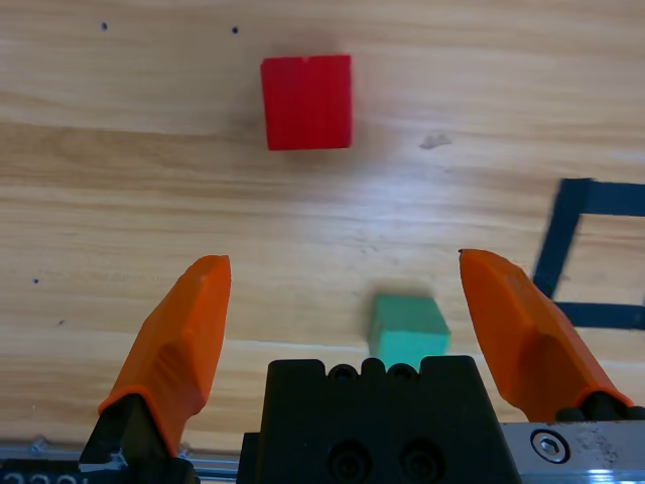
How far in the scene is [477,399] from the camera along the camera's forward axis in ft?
0.234

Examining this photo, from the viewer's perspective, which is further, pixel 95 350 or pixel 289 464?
pixel 95 350

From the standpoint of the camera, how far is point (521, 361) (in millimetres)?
101

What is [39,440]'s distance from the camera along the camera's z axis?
31.7cm

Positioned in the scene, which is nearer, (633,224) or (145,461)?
(145,461)

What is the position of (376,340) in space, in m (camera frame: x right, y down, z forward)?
(0.034, 0.059, 0.246)

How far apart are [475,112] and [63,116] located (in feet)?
0.747

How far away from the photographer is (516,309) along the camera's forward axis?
10.2 centimetres

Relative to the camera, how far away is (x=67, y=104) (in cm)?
21.6

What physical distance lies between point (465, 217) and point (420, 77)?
0.086 m

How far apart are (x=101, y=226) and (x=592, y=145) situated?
294 mm

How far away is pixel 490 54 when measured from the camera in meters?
0.205

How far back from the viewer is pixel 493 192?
23.4 cm

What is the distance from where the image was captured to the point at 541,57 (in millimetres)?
205

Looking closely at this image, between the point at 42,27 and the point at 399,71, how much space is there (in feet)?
0.609

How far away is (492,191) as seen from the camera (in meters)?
0.234

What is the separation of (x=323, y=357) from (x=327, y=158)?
141 millimetres

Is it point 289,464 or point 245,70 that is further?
point 245,70

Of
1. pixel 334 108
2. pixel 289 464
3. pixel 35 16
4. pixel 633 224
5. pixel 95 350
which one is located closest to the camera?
pixel 289 464

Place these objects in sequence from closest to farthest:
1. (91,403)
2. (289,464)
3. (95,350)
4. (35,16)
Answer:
(289,464) → (35,16) → (95,350) → (91,403)

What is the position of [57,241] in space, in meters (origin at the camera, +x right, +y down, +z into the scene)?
(-0.167, -0.002, 0.249)

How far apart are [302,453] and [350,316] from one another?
8.19 inches

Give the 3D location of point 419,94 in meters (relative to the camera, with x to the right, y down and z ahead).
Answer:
(0.053, -0.081, 0.213)
